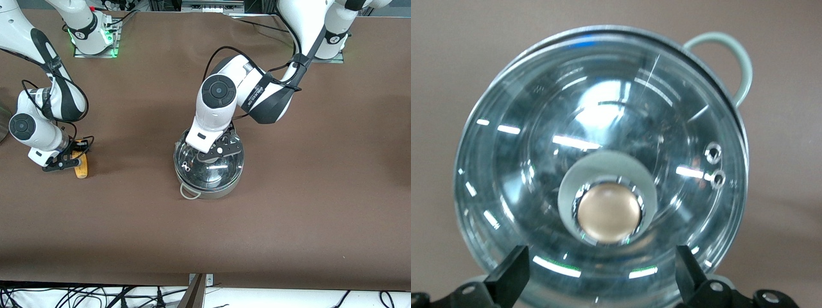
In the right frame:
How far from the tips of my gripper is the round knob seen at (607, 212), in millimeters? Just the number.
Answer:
31
